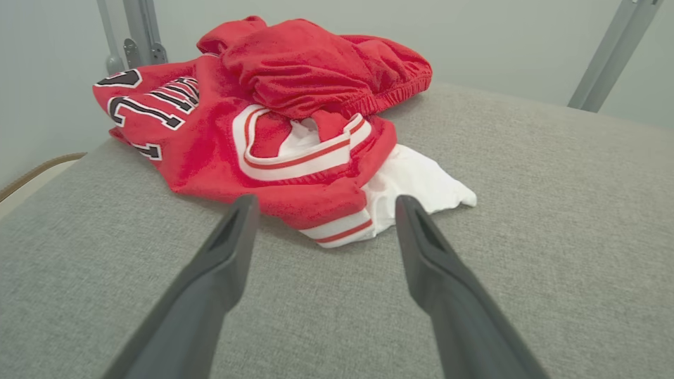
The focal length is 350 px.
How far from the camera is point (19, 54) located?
45.3 cm

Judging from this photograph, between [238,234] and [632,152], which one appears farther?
[632,152]

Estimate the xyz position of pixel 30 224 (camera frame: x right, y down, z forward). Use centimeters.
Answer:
(-19.0, 2.2, 19.8)

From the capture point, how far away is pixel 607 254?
21.6cm

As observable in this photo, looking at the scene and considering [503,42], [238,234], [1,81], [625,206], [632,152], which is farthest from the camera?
[503,42]

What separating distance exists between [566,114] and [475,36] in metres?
0.364

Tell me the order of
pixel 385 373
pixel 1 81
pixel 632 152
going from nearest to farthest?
pixel 385 373 → pixel 632 152 → pixel 1 81

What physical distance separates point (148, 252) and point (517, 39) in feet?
2.443

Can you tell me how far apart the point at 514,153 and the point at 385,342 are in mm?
208

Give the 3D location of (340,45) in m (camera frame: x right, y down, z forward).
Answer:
(0.004, -0.114, 0.269)

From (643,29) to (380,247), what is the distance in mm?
765

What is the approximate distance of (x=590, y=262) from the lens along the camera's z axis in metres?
0.210

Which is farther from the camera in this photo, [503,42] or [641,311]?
[503,42]

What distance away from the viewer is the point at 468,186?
0.829 ft

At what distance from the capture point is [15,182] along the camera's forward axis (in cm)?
47.1

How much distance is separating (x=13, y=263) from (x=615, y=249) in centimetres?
36.1

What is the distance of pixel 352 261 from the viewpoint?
19.5 centimetres

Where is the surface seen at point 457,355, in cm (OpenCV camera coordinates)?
(2.4, 3.3, 6.9)

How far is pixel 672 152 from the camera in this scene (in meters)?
0.328

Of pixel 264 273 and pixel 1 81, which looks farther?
pixel 1 81

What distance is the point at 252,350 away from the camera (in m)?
0.157

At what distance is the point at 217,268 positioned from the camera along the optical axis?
0.078 metres

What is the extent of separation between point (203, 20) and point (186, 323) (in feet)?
2.597
